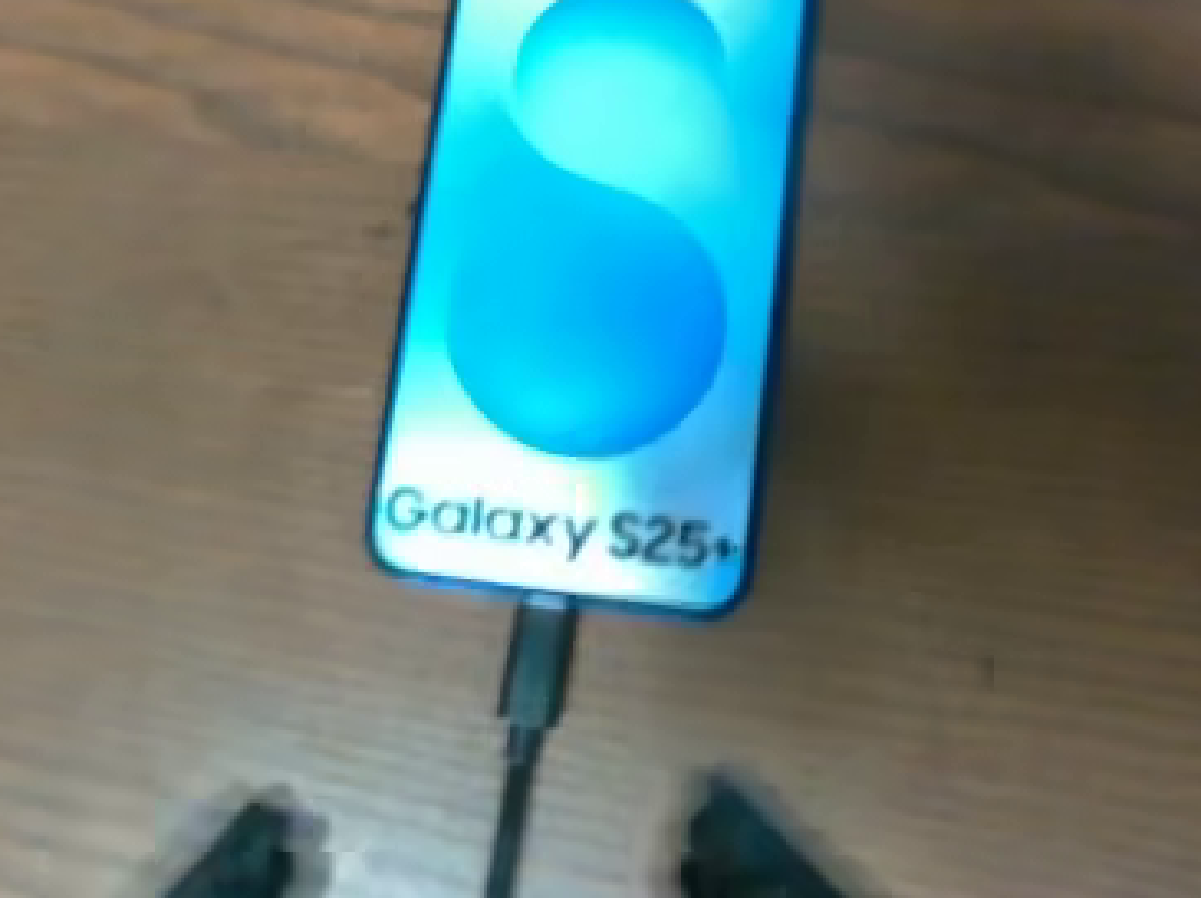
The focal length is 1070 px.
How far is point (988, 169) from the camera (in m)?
0.212
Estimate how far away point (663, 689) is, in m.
0.205
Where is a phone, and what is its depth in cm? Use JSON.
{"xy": [495, 468], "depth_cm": 20.8}
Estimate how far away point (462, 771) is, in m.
0.208
